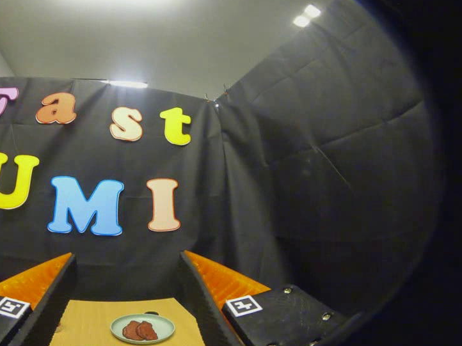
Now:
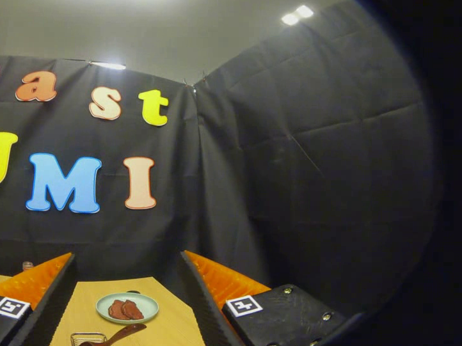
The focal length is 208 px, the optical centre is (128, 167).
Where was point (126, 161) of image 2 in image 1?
[149, 183]
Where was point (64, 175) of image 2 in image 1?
[86, 198]
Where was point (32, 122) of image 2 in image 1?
[53, 145]
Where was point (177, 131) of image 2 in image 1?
[201, 150]
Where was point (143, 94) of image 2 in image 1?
[164, 113]
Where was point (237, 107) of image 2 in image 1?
[261, 121]
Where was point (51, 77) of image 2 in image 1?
[70, 99]
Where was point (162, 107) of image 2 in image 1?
[184, 125]
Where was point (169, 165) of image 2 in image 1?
[193, 186]
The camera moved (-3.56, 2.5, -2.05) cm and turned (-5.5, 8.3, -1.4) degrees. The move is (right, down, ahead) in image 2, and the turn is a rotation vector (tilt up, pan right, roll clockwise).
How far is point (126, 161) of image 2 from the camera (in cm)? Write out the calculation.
In image 1: (149, 183)
Lens distortion: small
Corrected for the turn = (149, 183) rotated by (5.5, -8.3, 1.4) degrees = (119, 163)
Disparity in x = 119 - 126 = -7 px, too small to triangulate
Estimated depth ≈ 110.7 cm
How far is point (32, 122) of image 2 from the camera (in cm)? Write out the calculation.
In image 1: (53, 145)
Lens distortion: too large to triangulate
Estimated depth ≈ 99.1 cm
